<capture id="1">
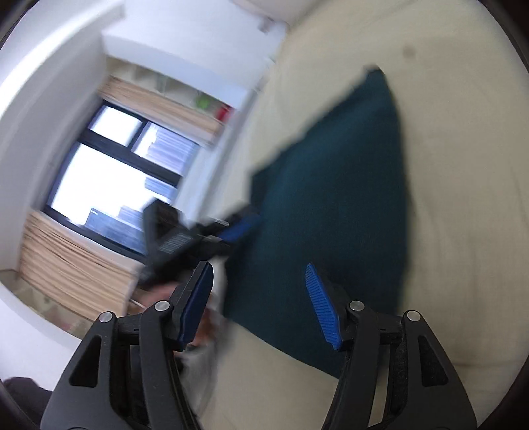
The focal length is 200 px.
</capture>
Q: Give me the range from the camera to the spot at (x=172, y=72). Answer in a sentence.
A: The camera's distance to the spot at (x=172, y=72) comes out to 1.62 metres.
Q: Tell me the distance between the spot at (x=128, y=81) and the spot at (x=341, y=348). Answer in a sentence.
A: The distance separating the spot at (x=128, y=81) and the spot at (x=341, y=348) is roughly 3.10 metres.
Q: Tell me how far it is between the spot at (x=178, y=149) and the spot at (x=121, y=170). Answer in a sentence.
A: distance from the spot at (x=178, y=149) to the spot at (x=121, y=170) is roughly 0.79 metres
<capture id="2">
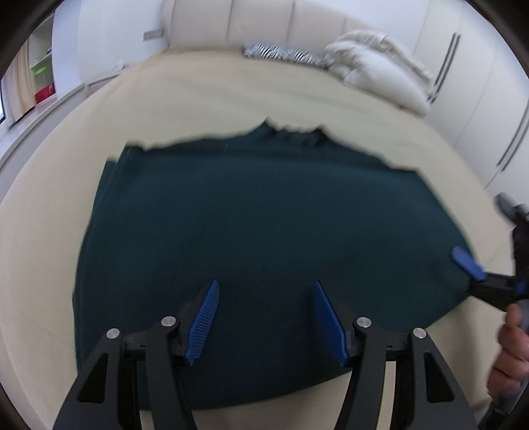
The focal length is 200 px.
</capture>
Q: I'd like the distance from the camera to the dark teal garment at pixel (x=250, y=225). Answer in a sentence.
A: The dark teal garment at pixel (x=250, y=225) appears at a camera distance of 0.16 metres.
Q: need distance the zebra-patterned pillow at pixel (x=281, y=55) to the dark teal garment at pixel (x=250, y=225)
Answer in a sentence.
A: In the real scene, the zebra-patterned pillow at pixel (x=281, y=55) and the dark teal garment at pixel (x=250, y=225) are separated by 1.41 metres, point to point.
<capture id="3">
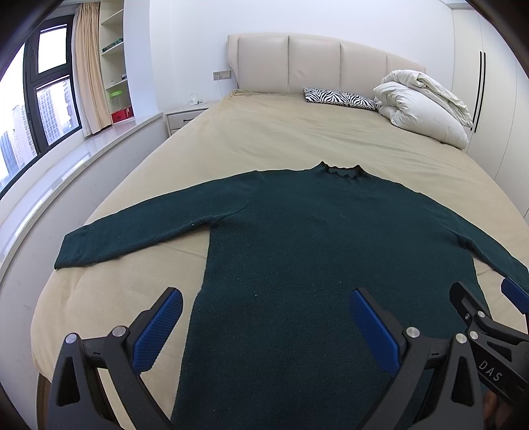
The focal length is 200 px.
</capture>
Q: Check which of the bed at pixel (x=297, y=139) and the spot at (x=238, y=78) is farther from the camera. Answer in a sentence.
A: Of the bed at pixel (x=297, y=139) and the spot at (x=238, y=78), the camera is farther from the spot at (x=238, y=78).
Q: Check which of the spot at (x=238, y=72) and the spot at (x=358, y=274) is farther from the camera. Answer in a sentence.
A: Between the spot at (x=238, y=72) and the spot at (x=358, y=274), the object deeper in the scene is the spot at (x=238, y=72).
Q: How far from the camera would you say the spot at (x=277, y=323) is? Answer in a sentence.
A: Looking through the camera, the spot at (x=277, y=323) is about 0.19 metres away.
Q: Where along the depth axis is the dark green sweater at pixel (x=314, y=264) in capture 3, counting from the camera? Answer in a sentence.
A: The dark green sweater at pixel (x=314, y=264) in capture 3 appears at a camera distance of 0.24 metres.
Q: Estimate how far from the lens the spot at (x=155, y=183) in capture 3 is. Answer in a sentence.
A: The range from the camera to the spot at (x=155, y=183) in capture 3 is 0.40 metres.
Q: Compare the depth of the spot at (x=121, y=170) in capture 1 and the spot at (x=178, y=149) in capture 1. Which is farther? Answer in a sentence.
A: Of the spot at (x=121, y=170) in capture 1 and the spot at (x=178, y=149) in capture 1, the one farther from the camera is the spot at (x=178, y=149) in capture 1.
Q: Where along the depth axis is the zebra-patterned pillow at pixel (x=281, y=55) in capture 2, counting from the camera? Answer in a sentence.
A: The camera's distance to the zebra-patterned pillow at pixel (x=281, y=55) in capture 2 comes out to 0.98 metres.
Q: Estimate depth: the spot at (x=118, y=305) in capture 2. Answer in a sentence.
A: The z-distance from the camera to the spot at (x=118, y=305) in capture 2 is 0.10 metres.
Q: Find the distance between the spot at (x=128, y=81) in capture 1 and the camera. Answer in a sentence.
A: The range from the camera to the spot at (x=128, y=81) in capture 1 is 1.83 metres.
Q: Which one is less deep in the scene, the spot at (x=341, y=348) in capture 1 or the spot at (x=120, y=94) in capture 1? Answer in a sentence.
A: Between the spot at (x=341, y=348) in capture 1 and the spot at (x=120, y=94) in capture 1, the one more in the foreground is the spot at (x=341, y=348) in capture 1.
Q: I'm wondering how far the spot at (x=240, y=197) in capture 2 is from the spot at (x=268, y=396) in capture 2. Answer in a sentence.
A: The estimated distance from the spot at (x=240, y=197) in capture 2 to the spot at (x=268, y=396) in capture 2 is 0.15 metres.
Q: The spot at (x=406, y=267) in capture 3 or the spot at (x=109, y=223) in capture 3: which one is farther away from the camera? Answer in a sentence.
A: Ranking the spot at (x=406, y=267) in capture 3 and the spot at (x=109, y=223) in capture 3 by depth, the farther comes out as the spot at (x=109, y=223) in capture 3.
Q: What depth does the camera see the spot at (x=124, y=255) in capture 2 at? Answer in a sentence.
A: The spot at (x=124, y=255) in capture 2 appears at a camera distance of 0.12 metres.
